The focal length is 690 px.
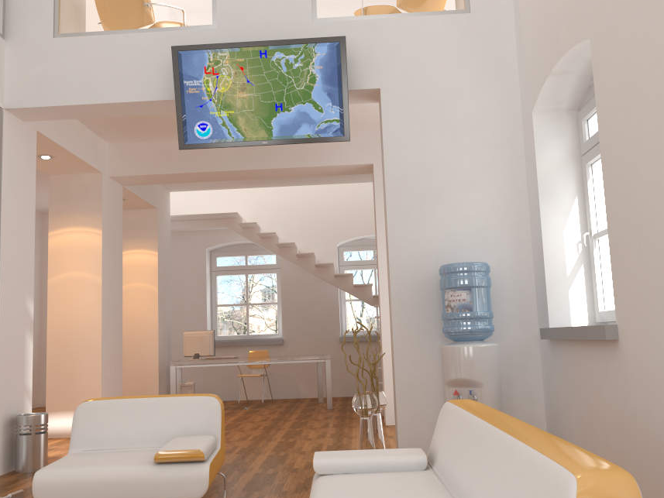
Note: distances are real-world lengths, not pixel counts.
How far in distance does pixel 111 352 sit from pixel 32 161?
2.70 m

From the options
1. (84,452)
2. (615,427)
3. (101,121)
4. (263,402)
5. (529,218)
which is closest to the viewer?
(615,427)

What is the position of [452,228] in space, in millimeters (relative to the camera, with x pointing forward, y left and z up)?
(5446, -954, 165)

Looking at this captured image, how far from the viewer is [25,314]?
234 inches

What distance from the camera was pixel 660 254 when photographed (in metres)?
3.16

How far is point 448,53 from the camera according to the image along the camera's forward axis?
5631 millimetres

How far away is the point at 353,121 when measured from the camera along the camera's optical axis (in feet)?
25.4

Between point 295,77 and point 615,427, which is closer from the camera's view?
point 615,427

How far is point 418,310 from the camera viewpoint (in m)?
5.37

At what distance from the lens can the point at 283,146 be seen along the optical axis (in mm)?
8109

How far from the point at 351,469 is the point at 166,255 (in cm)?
785

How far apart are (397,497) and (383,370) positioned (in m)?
5.21

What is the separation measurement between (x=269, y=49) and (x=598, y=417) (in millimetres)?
3570

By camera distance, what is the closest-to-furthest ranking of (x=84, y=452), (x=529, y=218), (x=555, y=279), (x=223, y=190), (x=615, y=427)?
1. (x=615, y=427)
2. (x=84, y=452)
3. (x=555, y=279)
4. (x=529, y=218)
5. (x=223, y=190)

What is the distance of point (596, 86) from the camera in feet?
12.7

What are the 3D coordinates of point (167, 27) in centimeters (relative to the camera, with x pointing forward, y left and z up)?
(576, 138, 187)

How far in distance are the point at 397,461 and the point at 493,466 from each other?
3.34 feet

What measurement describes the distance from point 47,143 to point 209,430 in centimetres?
392

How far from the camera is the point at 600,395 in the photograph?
4016mm

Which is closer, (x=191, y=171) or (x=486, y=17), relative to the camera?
(x=486, y=17)

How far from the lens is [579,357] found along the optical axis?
4.36m

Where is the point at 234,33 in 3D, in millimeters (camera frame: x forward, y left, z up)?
(5724, 816, 1799)

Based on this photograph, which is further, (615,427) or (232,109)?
(232,109)
